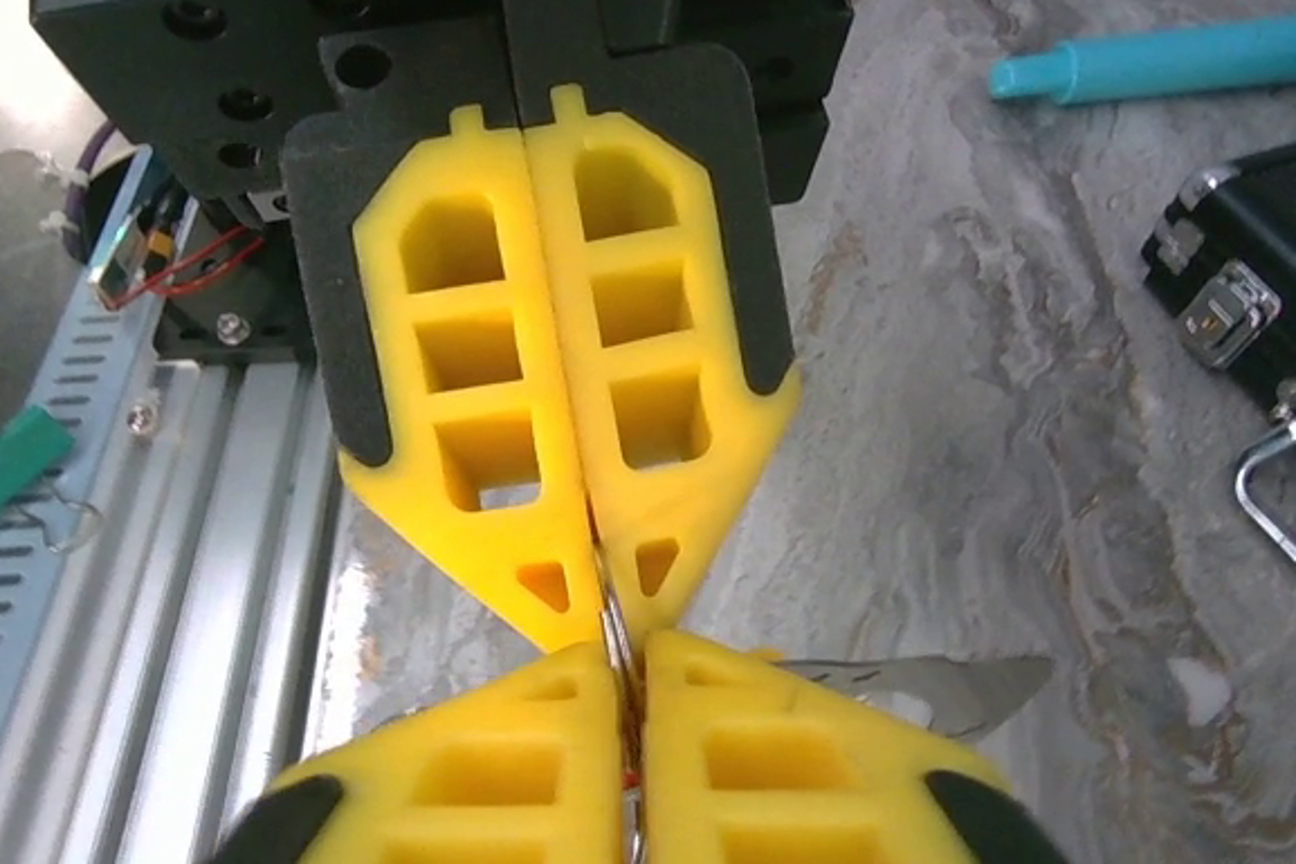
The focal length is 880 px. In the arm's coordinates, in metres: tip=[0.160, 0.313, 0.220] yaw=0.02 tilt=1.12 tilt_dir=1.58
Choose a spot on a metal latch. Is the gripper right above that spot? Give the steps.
Metal latch: at (1238, 304)
Where the gripper would land: below the image
Gap right in the image ≈ 0.236 m
Gap up in the image ≈ 0.185 m
Image right, in the arm's axes = (cos(yaw), sin(yaw)) = (cos(0.02), sin(0.02)) = (1.000, 0.020)
Image up, in the arm's axes = (-sin(yaw), cos(yaw)) = (-0.020, 1.000)
Move = gap right * image right + gap up * image up = 0.236 * (1.000, 0.020) + 0.185 * (-0.020, 1.000) = (0.232, 0.190) m
Target = tip + move = (0.160, 0.313) + (0.232, 0.190) = (0.392, 0.503) m
Distance to move = sqrt(0.232^2 + 0.190^2) = 0.300 m
Lined up (within 0.02 m)? 0.300 >= 0.02, so no
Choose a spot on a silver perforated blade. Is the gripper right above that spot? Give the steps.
Silver perforated blade: at (973, 696)
Where the gripper would land: below the image
Gap right in the image ≈ 0.115 m
Gap up in the image ≈ 0.058 m
Image right, in the arm's axes = (cos(yaw), sin(yaw)) = (cos(0.02), sin(0.02)) = (1.000, 0.020)
Image up, in the arm's axes = (-sin(yaw), cos(yaw)) = (-0.020, 1.000)
Move = gap right * image right + gap up * image up = 0.115 * (1.000, 0.020) + 0.058 * (-0.020, 1.000) = (0.114, 0.060) m
Target = tip + move = (0.160, 0.313) + (0.114, 0.060) = (0.274, 0.373) m
Distance to move = sqrt(0.114^2 + 0.060^2) = 0.129 m
Lined up (within 0.02 m)? 0.129 >= 0.02, so no
